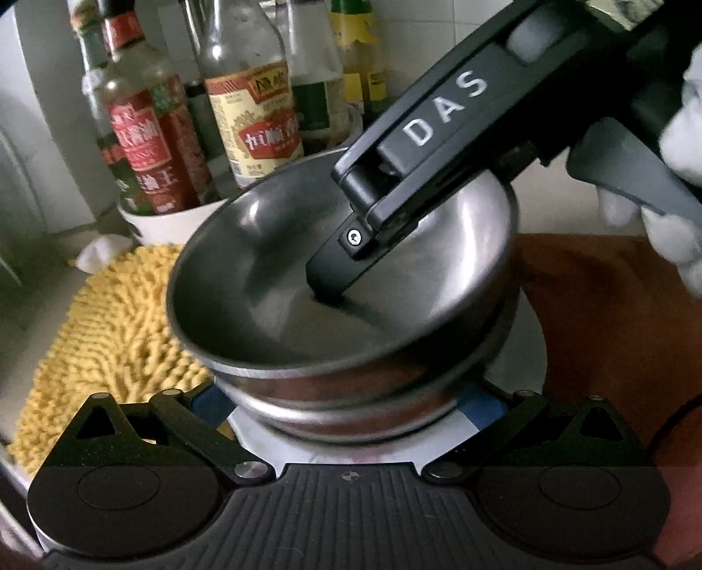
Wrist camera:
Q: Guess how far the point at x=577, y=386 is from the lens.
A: 15.4 centimetres.
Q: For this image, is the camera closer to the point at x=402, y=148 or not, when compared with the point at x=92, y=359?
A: Yes.
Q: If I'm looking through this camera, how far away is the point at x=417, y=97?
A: 6.6 centimetres.
